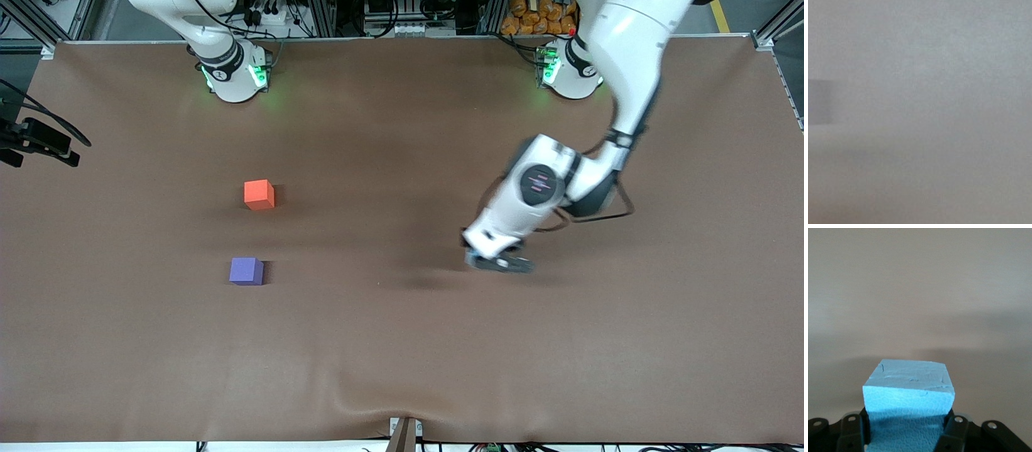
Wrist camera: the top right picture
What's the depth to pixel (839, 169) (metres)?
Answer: 0.617 m.
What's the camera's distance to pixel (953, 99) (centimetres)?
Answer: 61.8 cm.
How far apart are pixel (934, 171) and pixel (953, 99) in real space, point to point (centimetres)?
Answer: 10.5 cm.
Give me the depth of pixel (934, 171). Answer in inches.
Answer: 24.5 in.
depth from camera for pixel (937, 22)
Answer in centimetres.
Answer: 61.1 cm.
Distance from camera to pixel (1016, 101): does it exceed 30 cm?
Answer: Yes.
